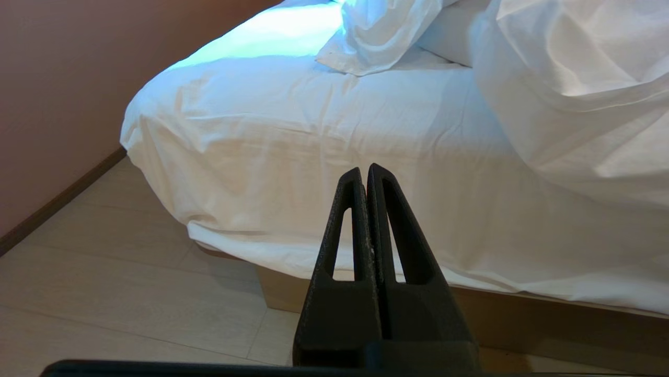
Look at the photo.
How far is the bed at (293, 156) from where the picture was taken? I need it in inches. approx. 19.5 in
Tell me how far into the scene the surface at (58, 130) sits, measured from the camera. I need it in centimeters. approx. 116.7 cm
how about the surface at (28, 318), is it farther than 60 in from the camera no
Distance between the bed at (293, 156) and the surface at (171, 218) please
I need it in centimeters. approx. 80.5 cm
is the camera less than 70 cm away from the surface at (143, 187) no
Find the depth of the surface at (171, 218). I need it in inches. approx. 44.3 in
